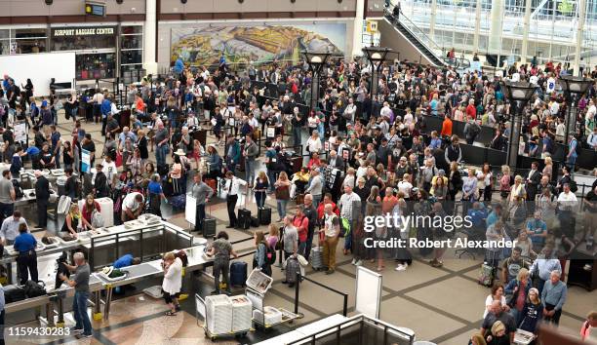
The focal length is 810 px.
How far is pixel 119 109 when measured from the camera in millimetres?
30500

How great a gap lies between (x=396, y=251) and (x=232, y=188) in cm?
431

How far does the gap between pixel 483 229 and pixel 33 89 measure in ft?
81.3

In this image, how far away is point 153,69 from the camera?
44.3 m

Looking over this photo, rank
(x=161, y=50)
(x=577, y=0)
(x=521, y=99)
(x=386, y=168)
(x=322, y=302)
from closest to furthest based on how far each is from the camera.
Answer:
(x=322, y=302) → (x=521, y=99) → (x=386, y=168) → (x=161, y=50) → (x=577, y=0)

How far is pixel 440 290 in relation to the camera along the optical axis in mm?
16266

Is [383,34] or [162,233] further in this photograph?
[383,34]

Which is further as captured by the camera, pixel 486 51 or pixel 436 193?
pixel 486 51

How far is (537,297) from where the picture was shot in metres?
12.9

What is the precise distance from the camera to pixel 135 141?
23.5 meters

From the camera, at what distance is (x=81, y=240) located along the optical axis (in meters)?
16.1

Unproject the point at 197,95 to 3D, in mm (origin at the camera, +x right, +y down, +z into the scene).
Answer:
(-4112, -3159, 33094)

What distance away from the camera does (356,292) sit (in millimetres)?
13914

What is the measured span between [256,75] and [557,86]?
607 inches

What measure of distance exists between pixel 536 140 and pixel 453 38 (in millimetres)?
36634

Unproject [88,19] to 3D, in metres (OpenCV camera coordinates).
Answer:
(-10.57, -7.72, 40.84)

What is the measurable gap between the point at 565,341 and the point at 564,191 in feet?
53.5

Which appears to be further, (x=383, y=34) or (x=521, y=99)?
(x=383, y=34)

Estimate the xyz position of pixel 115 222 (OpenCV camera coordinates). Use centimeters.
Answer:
(-440, 121, 1956)

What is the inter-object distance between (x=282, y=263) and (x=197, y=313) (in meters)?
3.48

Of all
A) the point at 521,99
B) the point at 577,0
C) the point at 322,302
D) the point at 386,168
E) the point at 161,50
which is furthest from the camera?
the point at 577,0

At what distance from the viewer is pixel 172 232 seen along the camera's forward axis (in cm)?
1688

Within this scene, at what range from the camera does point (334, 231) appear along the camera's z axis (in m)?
16.7
